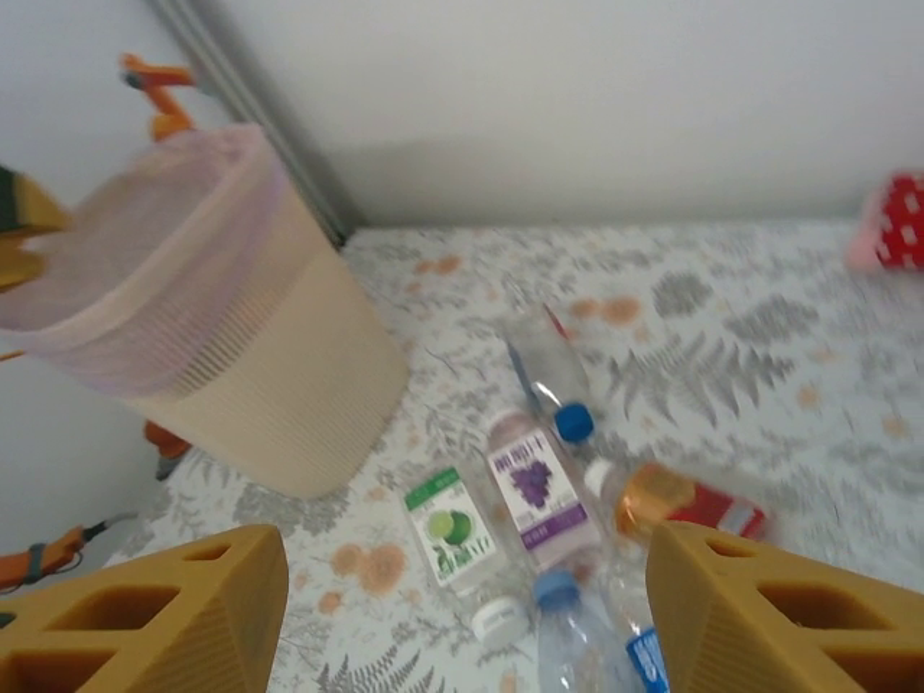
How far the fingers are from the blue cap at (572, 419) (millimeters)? 396 mm
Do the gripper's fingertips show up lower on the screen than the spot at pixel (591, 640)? no
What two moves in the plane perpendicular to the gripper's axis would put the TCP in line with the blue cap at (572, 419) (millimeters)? right: 91 mm / down: 195 mm
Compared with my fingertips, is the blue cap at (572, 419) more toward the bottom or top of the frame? top
